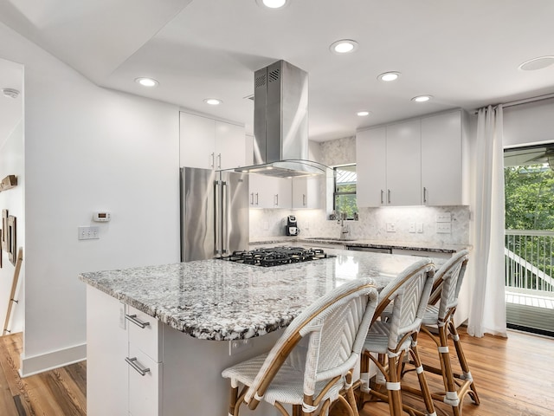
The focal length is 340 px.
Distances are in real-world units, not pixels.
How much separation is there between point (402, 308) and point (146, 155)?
9.04ft

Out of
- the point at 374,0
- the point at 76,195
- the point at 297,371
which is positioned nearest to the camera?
the point at 297,371

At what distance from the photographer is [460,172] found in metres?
3.55

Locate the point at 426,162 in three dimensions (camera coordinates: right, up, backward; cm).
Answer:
(168, 51, -380)

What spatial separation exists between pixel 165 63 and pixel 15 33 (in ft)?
3.57

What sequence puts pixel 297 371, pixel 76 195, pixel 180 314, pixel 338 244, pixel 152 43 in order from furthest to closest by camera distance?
pixel 338 244 > pixel 76 195 > pixel 152 43 > pixel 297 371 > pixel 180 314

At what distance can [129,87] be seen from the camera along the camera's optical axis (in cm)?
301

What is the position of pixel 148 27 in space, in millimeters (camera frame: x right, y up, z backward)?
(-793, 1113, -2078)

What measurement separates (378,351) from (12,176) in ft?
11.5

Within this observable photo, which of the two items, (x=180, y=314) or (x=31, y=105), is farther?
(x=31, y=105)

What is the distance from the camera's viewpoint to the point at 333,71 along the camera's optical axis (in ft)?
8.67

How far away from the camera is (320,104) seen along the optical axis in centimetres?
348

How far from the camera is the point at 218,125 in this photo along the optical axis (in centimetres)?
395

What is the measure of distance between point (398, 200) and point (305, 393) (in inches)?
132

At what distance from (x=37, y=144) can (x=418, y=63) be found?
2.97 metres

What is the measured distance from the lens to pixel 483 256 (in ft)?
11.3

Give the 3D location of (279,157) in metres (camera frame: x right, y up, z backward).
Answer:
(0.02, 0.37, -2.43)

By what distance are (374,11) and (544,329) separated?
3.61 metres

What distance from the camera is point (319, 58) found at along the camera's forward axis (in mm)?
2418

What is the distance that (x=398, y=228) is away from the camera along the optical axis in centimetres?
438

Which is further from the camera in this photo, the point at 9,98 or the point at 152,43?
the point at 9,98

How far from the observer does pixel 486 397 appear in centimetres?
224

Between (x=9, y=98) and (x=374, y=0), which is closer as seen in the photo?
(x=374, y=0)
